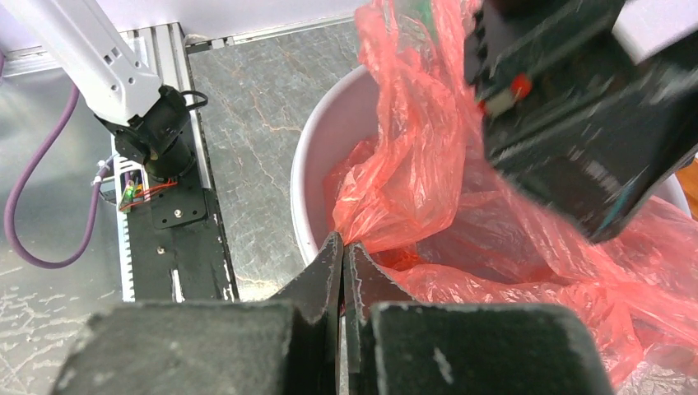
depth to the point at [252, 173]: 52.1 centimetres
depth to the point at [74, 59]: 32.1 centimetres
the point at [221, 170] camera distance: 52.1 centimetres
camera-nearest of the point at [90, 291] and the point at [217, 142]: the point at [90, 291]
